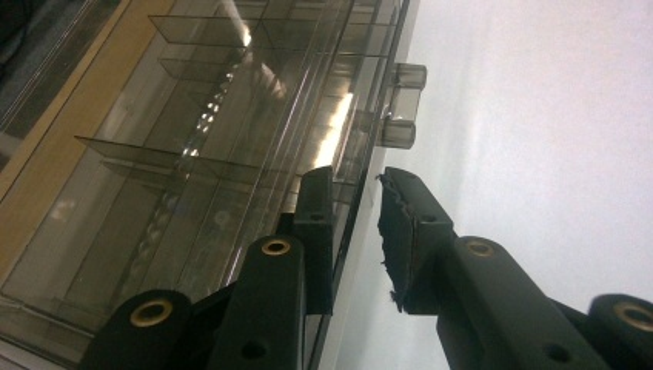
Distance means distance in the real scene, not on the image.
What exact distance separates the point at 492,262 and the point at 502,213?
0.134 metres

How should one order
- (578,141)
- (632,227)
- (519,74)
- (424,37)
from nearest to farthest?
(632,227) → (578,141) → (519,74) → (424,37)

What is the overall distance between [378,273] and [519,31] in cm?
19.4

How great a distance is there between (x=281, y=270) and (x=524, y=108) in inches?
8.08

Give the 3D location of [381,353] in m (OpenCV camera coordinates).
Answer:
(0.028, 0.085, 0.169)

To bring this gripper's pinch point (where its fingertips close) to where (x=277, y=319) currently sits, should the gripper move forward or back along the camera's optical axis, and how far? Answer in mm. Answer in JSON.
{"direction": "back", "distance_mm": 59}

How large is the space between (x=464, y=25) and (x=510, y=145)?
0.333 feet

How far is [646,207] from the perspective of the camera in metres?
0.175

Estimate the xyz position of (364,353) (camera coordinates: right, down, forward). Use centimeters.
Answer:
(1.9, 8.6, 17.0)

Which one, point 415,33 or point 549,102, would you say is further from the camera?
point 415,33

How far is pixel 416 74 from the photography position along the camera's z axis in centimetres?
10.0

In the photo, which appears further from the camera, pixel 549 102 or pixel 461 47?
pixel 461 47

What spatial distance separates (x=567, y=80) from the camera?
21.0 centimetres

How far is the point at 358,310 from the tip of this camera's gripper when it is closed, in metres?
0.089

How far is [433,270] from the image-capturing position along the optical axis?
7.7cm

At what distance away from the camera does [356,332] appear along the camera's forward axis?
17.5 centimetres

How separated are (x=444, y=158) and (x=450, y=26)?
0.108m

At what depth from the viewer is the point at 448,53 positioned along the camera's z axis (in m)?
0.234

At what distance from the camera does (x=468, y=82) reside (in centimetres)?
22.2

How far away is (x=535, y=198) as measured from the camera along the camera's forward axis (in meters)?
0.186

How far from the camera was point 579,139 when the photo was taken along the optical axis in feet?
0.638

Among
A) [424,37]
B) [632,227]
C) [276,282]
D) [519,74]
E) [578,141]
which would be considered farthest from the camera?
[424,37]

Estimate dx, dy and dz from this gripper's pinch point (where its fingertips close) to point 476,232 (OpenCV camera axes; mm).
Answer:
(74, 18, 71)

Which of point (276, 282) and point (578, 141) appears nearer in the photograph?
point (276, 282)

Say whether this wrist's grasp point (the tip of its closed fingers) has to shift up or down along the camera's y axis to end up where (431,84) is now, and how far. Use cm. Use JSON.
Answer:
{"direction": "up", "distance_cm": 7.6}

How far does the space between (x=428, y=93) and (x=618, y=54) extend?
0.394 feet

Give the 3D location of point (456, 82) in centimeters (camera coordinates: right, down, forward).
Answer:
(8.7, -6.9, 22.4)
